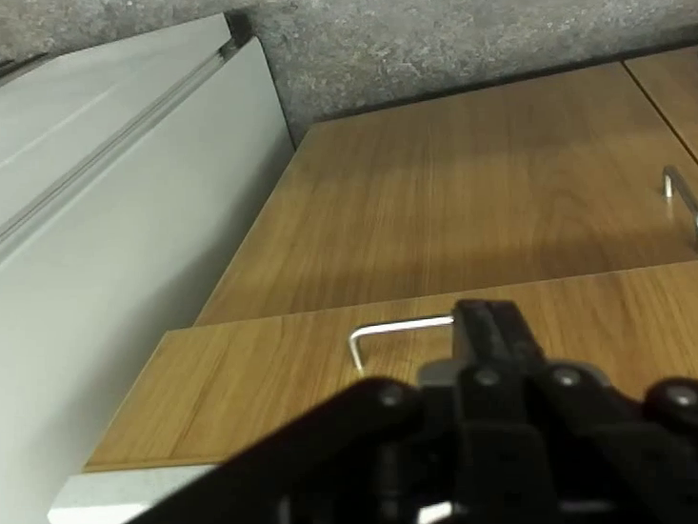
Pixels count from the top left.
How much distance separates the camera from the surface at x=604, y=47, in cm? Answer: Roughly 104.8 cm from the viewpoint.
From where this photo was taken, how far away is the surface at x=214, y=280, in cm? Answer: 83.2 cm.
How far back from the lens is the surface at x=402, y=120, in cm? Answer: About 96.0 cm from the camera.
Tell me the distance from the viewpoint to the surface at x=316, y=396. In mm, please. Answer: Approximately 431 mm.
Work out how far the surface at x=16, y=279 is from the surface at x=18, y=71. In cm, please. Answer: 56.1 cm or so.
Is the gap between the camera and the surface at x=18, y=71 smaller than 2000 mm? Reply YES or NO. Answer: YES
